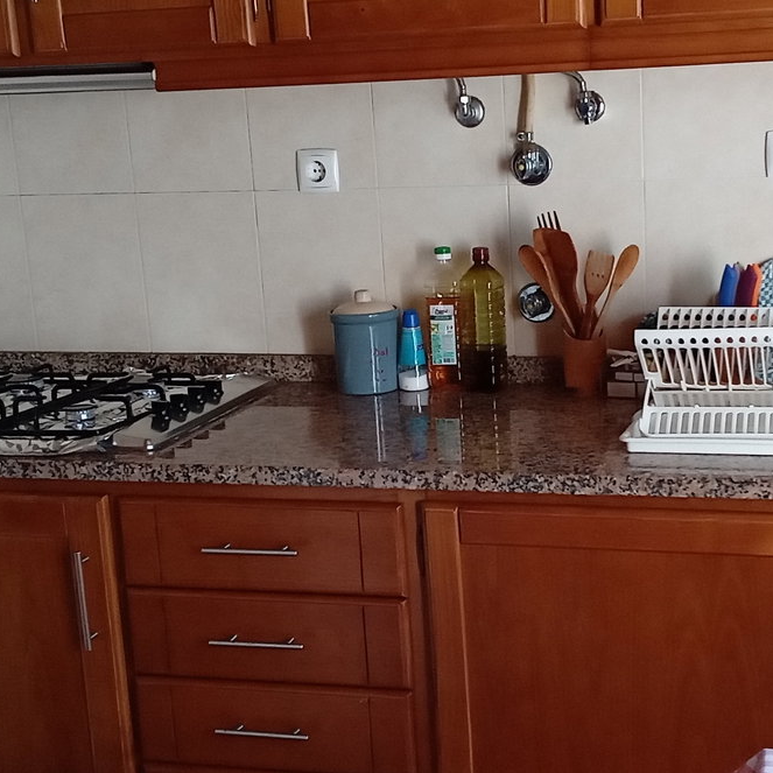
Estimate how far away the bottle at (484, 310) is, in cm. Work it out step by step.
Edges: (479, 246), (490, 391)
True span ≈ 26.4 cm
Span in pixels = √((490 - 479)² + (391 - 246)²) = 145 px
Focal length ≈ 1350 px
Distance from the camera = focal length × true span / span in pixels = 1350 × 26.4 / 145 = 245.8 cm
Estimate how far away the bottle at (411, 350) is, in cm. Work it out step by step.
Edges: (413, 308), (413, 392)
True span ≈ 15.4 cm
Span in pixels = 392 - 308 = 84 px
Distance from the camera = focal length × true span / span in pixels = 1350 × 15.4 / 84 = 247.5 cm
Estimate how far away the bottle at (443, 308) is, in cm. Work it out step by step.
Edges: (441, 245), (443, 388)
True span ≈ 26.0 cm
Span in pixels = √((443 - 441)² + (388 - 245)²) = 143 px
Distance from the camera = focal length × true span / span in pixels = 1350 × 26.0 / 143 = 245.5 cm
